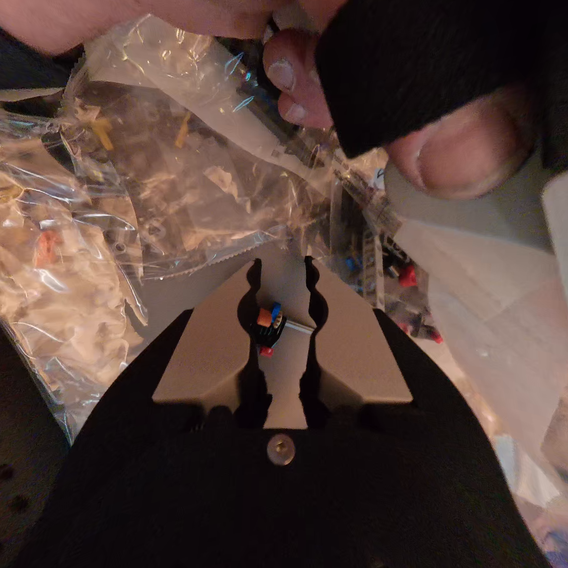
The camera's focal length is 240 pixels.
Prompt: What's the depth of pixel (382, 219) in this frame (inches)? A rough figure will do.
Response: 5 in

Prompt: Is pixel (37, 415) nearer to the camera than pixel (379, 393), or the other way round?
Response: pixel (379, 393)

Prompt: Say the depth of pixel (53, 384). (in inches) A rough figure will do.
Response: 6 in

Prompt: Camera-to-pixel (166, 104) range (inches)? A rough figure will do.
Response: 6 in

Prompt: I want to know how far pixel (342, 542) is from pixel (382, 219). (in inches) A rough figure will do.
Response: 5 in

